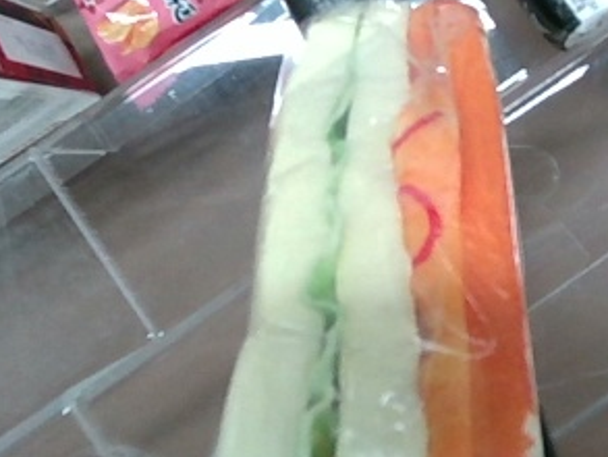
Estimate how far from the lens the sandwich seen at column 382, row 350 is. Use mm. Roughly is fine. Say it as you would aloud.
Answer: one hundred twenty-five millimetres
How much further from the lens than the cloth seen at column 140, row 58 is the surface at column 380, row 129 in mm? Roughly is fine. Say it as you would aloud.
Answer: cloth not visible
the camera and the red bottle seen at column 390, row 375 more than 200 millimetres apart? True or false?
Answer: no red bottle in view
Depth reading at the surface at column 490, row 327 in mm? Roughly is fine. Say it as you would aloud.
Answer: one hundred twenty-seven millimetres
